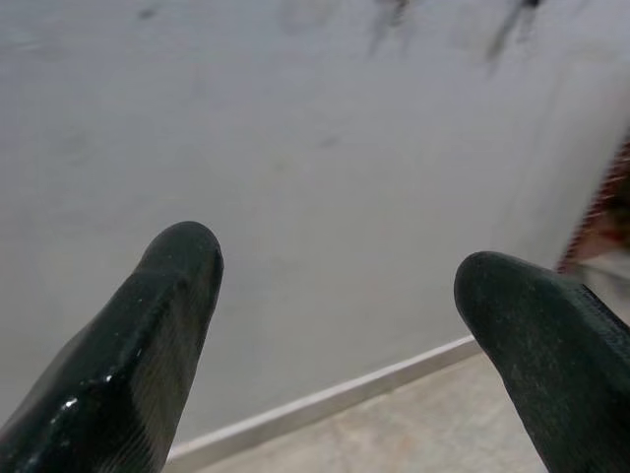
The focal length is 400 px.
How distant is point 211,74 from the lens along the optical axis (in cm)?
46.1

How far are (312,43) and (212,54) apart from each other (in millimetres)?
126

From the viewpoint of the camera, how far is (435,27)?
0.567 metres

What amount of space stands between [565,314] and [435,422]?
1.039 metres

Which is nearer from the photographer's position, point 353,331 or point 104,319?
point 104,319

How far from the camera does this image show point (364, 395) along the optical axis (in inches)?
38.68

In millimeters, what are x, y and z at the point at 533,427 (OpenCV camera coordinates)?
(40, 35, 75)

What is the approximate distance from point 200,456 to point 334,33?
31.69 inches

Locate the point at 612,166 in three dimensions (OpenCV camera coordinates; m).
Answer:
(0.703, -0.173, 0.969)

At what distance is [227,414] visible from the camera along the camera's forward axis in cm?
80.4

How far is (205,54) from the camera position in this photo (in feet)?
1.468

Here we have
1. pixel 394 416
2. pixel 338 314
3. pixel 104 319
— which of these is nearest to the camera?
pixel 104 319

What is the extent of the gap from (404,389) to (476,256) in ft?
3.394

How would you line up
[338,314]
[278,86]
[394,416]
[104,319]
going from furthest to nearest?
[394,416] > [338,314] > [278,86] > [104,319]

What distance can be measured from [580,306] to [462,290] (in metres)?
0.036

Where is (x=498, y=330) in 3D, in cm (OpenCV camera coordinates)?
(3.8, 2.0, 8.7)

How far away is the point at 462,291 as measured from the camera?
10.5 centimetres

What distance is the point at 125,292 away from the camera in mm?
69

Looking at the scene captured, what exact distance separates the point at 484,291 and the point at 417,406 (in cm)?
102.3

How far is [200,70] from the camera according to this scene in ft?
1.486

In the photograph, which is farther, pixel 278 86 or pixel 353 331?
pixel 353 331

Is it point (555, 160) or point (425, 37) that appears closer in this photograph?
point (425, 37)

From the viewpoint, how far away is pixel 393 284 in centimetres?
83.6
